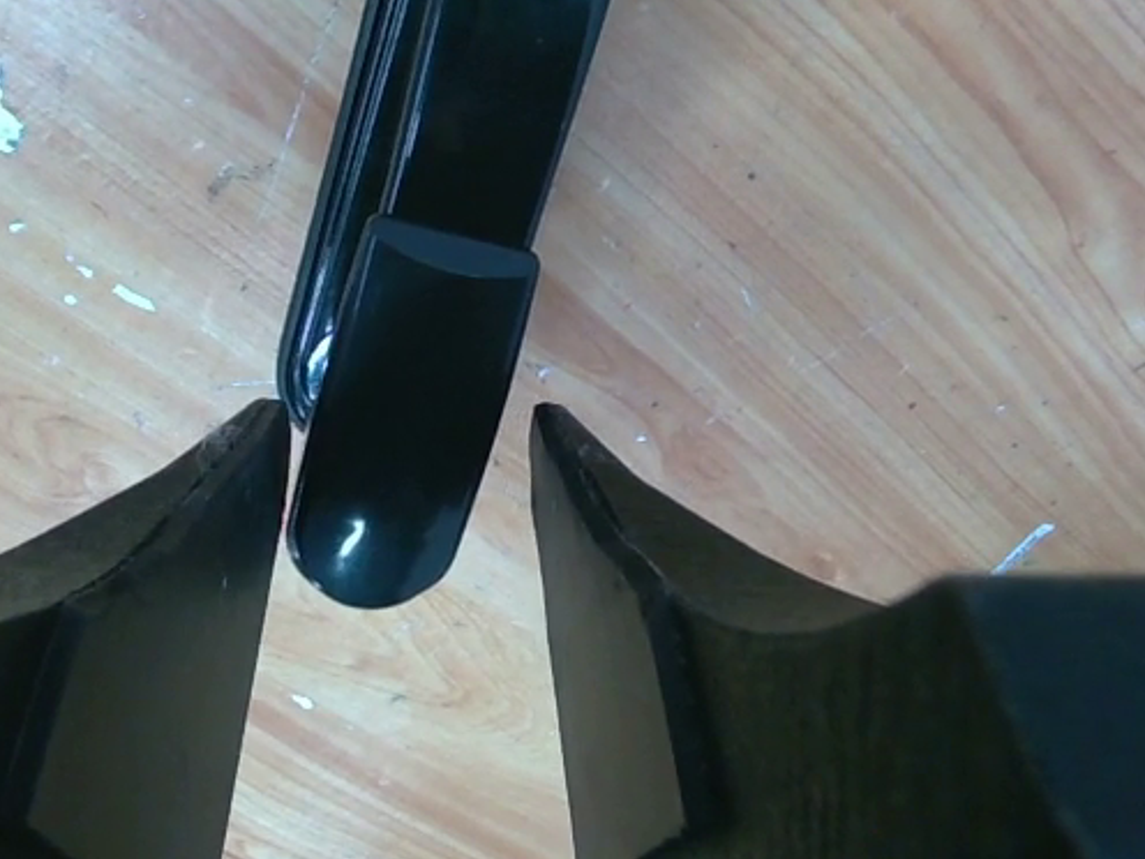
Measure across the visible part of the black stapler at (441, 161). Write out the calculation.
Actual size ≈ 3.1 cm
Edge pixels: (336, 132), (547, 190)
Apparent size = √((547 - 336)² + (190 - 132)²) = 219 px
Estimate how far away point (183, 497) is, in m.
0.101
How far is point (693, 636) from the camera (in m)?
0.057
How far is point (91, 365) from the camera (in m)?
0.195
